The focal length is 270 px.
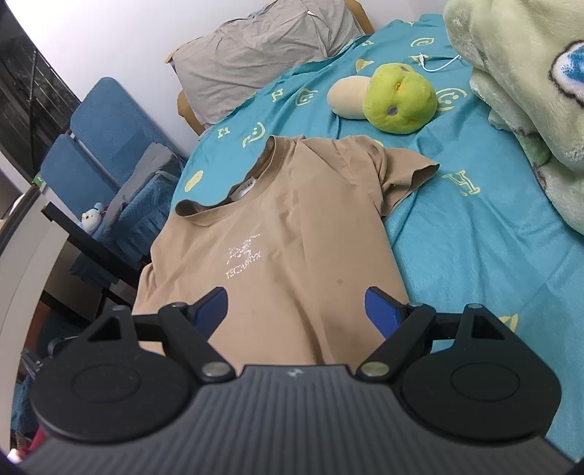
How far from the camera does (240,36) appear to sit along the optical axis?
30.11 inches

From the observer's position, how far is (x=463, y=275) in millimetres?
206

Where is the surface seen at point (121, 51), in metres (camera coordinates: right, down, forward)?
(-0.781, -0.778, 0.826)

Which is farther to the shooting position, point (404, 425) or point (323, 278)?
point (323, 278)

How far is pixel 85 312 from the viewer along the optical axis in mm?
1245

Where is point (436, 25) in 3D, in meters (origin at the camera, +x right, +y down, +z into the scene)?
(0.433, -0.624, 0.588)

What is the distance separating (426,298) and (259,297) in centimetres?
16.8

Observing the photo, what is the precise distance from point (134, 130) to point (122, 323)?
1.329m

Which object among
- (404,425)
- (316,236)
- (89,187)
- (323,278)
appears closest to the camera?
(404,425)

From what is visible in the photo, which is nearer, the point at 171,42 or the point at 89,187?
the point at 171,42

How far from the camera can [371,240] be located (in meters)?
0.247

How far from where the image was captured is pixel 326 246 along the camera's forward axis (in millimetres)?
263

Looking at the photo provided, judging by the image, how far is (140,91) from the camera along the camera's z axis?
984mm

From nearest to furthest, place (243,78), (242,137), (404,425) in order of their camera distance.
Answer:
(404,425), (242,137), (243,78)

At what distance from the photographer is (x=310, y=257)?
0.266m

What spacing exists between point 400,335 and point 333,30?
965mm

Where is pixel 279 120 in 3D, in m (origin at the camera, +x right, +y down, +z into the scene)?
(-0.040, -0.235, 0.570)

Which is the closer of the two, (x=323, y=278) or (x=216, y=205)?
(x=323, y=278)

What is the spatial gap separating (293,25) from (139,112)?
0.802 meters

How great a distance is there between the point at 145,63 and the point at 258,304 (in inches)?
46.77

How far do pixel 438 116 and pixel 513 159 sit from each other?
149 millimetres

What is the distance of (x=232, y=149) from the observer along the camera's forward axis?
2.102 feet

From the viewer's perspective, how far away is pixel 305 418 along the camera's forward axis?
0.137 ft
